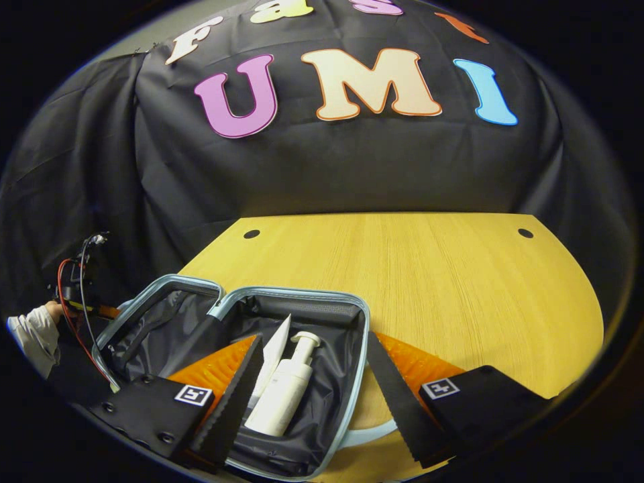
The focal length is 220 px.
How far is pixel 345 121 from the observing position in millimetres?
536

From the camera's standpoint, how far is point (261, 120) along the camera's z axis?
0.543 meters

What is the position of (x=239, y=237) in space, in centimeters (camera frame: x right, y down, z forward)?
(-27.0, -1.5, 66.4)

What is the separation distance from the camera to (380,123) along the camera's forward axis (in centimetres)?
53.1

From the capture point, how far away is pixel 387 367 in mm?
100

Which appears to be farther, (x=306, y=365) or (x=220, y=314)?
(x=220, y=314)

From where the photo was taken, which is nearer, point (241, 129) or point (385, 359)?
point (385, 359)

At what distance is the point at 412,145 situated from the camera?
1.810 ft

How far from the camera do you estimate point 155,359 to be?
0.820 ft

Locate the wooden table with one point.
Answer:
[453, 288]

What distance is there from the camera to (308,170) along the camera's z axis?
0.636 metres

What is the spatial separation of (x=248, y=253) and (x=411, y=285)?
1.417 feet

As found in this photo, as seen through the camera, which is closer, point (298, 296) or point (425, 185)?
point (298, 296)

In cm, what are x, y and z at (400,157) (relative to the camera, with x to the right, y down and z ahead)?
(24.1, -29.2, 58.1)

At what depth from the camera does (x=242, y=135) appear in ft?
1.887

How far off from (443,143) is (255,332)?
2.463 feet

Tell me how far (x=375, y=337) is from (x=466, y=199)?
718 mm

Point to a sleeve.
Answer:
(35, 335)

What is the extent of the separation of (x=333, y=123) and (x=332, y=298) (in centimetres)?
54.0
